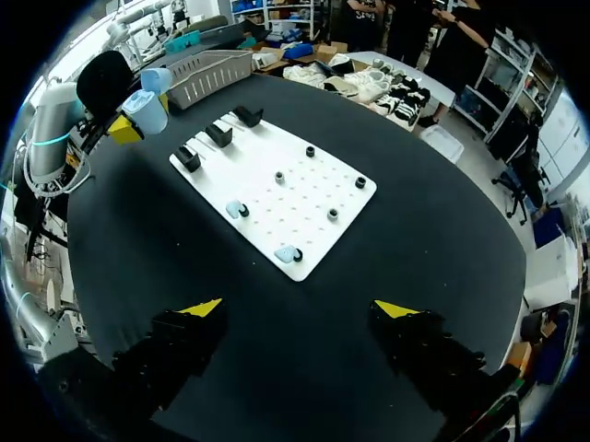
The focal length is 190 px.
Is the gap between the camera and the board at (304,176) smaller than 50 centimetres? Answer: yes
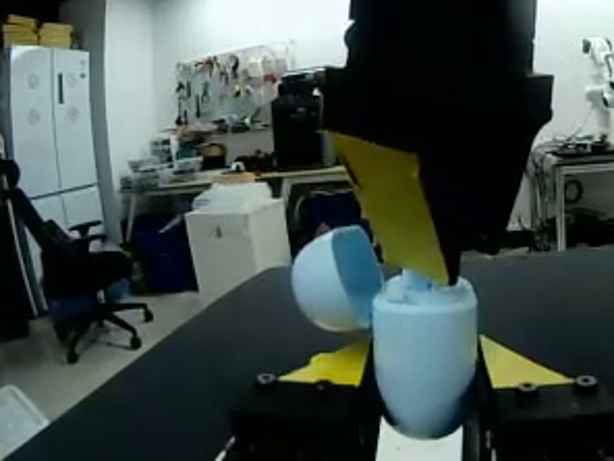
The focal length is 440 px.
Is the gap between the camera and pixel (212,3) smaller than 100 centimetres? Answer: no
